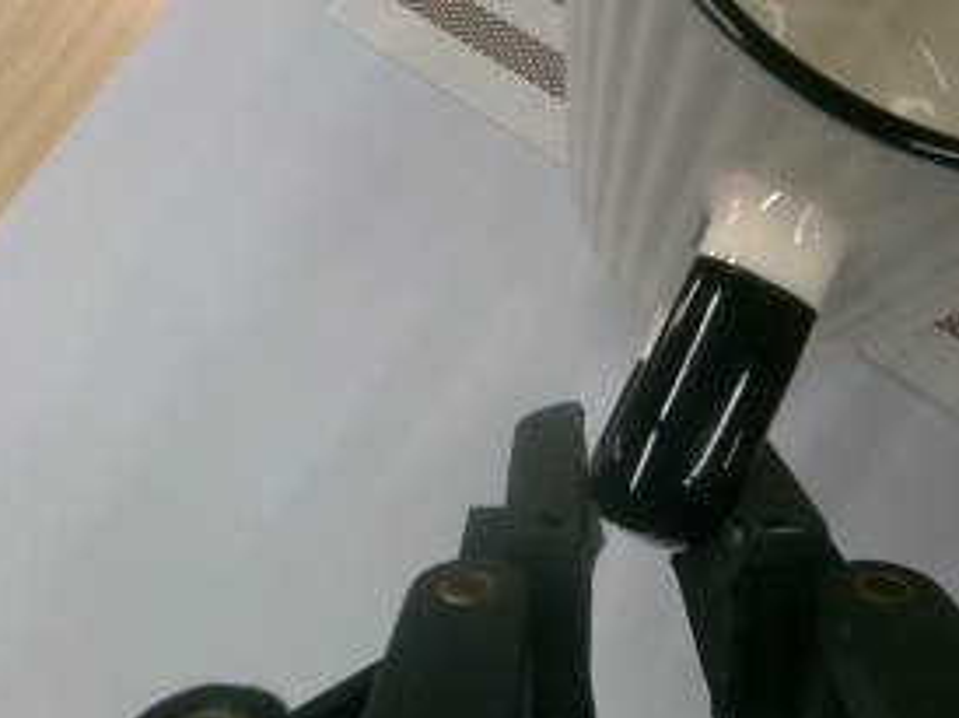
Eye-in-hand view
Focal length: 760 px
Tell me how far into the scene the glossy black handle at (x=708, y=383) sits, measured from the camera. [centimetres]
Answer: 6.7 cm.
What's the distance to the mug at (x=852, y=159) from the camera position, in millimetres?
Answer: 55 mm.
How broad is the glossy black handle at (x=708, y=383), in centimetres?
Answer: 1.3 cm.
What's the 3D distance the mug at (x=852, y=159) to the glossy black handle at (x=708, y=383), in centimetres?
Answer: 2.1 cm.
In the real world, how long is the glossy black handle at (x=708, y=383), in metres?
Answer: 0.024 m.
